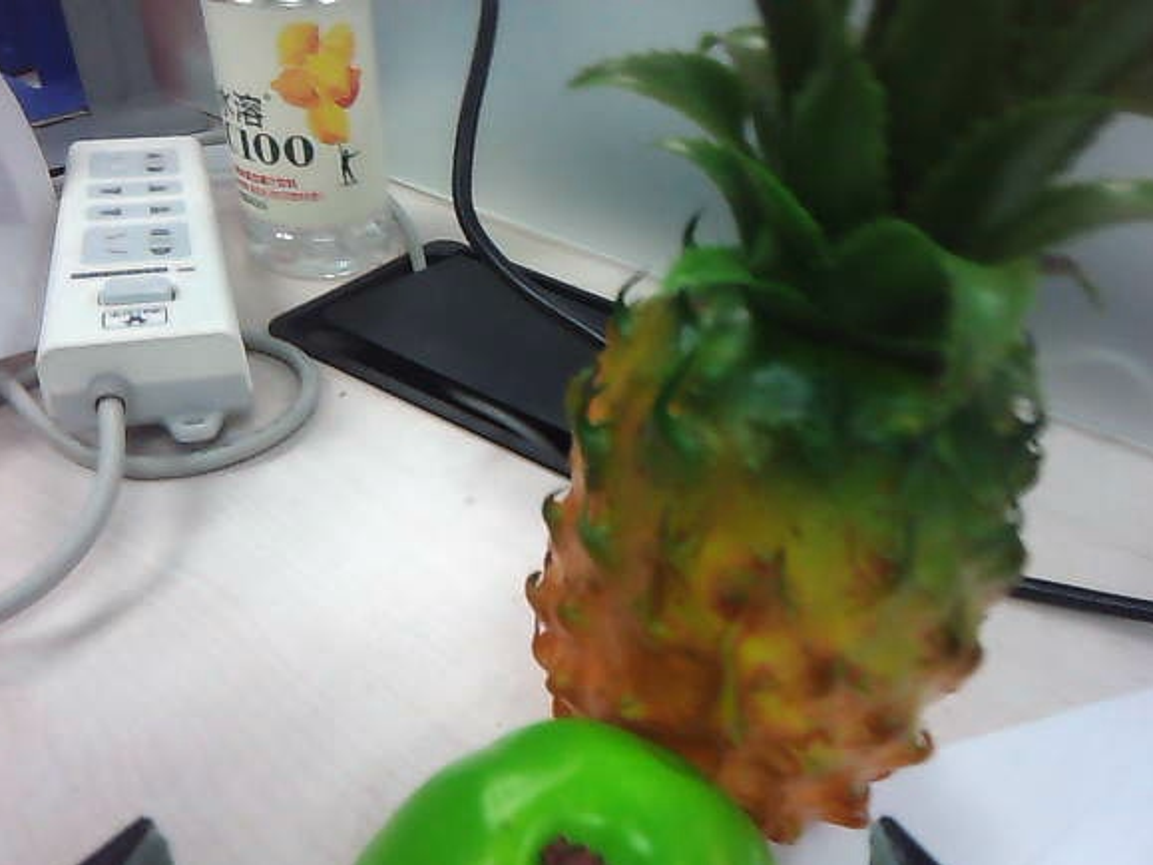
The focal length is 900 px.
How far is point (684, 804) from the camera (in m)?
0.140
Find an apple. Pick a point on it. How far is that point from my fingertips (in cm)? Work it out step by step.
Where the fingertips would meet: at (516, 828), depth ≈ 9.6 cm
Apple: at (572, 862), depth ≈ 13.0 cm
Ahead = object depth − fingertip depth = 13.0 − 9.6 = 3.4 cm
Right of the fingertips ≈ 0.5 cm
Down from the fingertips ≈ 1.8 cm
Straight-line distance = √(ahead² + right² + down²) = √(3.4² + 0.5² + 1.8²) = 3.9 cm
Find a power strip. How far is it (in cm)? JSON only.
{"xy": [126, 272], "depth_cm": 30.0}
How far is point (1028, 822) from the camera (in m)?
0.219
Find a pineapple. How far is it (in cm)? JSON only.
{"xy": [791, 578], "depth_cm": 14.7}
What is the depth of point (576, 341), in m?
0.366
